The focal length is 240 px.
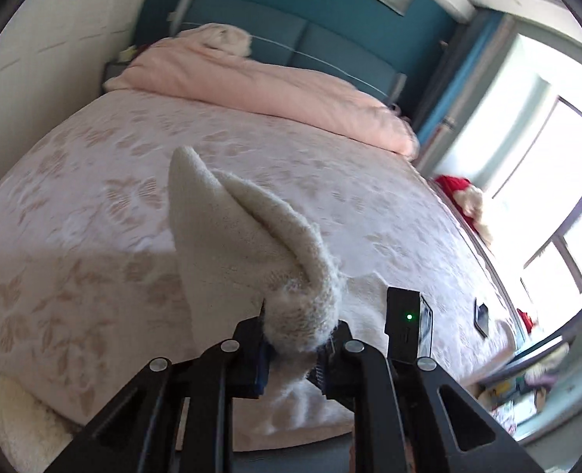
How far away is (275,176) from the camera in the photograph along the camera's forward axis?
609 millimetres

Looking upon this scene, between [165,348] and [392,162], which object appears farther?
[392,162]

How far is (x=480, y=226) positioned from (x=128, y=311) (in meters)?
2.154

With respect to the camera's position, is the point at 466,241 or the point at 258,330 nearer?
the point at 258,330

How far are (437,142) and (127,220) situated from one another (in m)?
2.352

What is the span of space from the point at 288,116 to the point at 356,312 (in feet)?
3.066

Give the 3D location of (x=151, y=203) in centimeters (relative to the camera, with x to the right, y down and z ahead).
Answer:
(-25.6, -6.2, 38.3)

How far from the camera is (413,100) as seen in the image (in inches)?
75.03

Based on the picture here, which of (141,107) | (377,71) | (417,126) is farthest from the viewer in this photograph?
(417,126)

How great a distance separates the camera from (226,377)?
0.064 metres

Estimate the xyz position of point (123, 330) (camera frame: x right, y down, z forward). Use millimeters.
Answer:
(-205, 114, 224)

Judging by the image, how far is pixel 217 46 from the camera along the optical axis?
1.013 m

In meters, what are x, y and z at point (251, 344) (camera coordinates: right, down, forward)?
(-0.015, 0.039, 0.080)

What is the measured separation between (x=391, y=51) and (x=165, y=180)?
2.227m

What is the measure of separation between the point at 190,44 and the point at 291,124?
2.520 feet

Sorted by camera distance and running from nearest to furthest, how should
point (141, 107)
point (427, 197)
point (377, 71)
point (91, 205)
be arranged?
1. point (91, 205)
2. point (141, 107)
3. point (427, 197)
4. point (377, 71)

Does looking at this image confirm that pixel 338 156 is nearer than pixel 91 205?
No

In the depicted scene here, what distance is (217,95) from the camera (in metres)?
0.825

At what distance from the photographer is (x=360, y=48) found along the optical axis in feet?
4.799

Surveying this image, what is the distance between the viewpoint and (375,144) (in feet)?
4.413

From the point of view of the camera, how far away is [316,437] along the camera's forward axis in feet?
0.788

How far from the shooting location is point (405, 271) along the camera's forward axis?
1.806 ft

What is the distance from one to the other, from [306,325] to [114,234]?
0.365 metres
